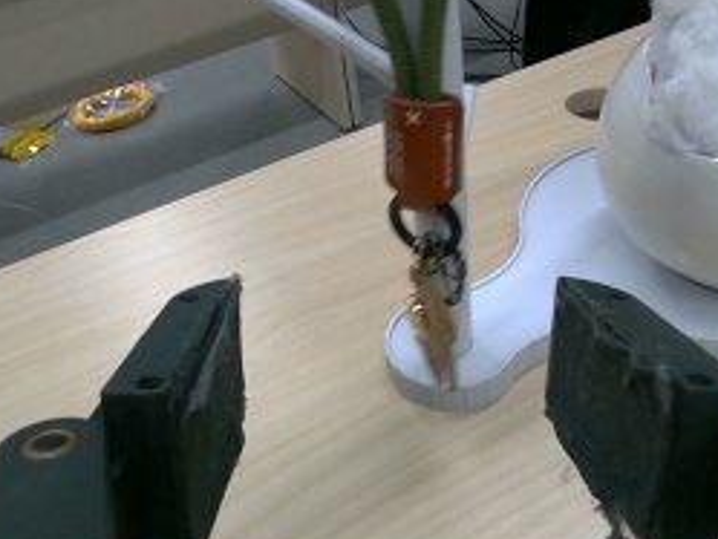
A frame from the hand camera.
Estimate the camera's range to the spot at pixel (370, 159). Approximately 16.8in.
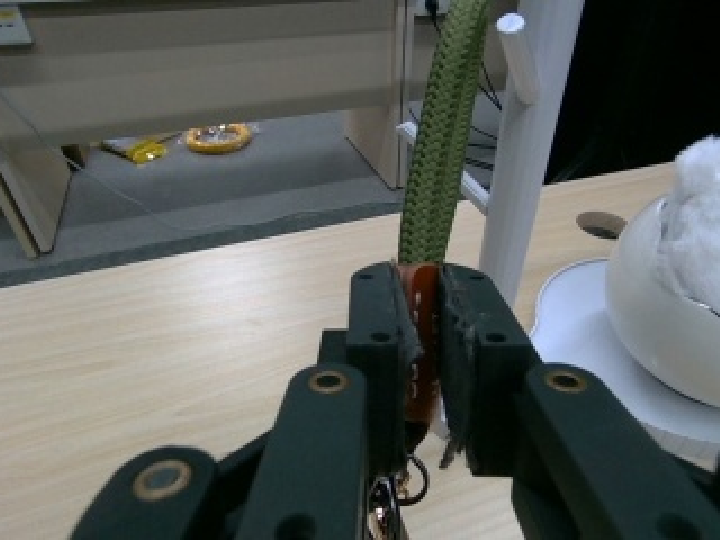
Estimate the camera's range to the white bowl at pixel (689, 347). Approximately 9.1in.
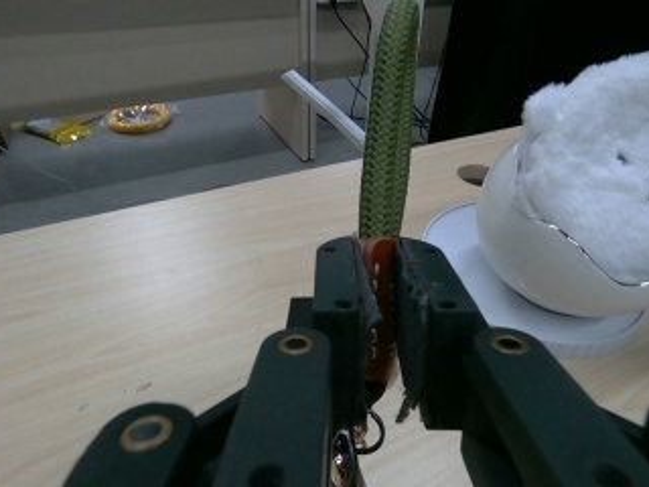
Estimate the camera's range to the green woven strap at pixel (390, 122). Approximately 4.2in.
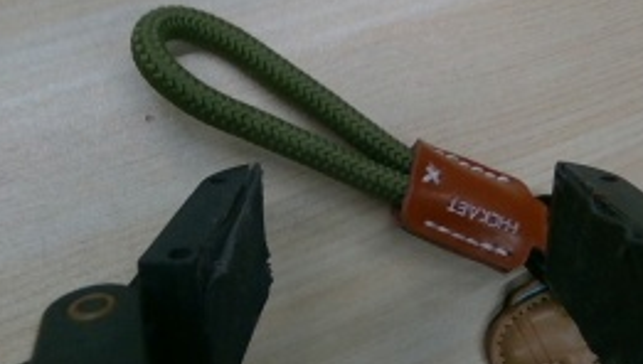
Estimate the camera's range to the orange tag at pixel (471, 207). Approximately 4.7in.
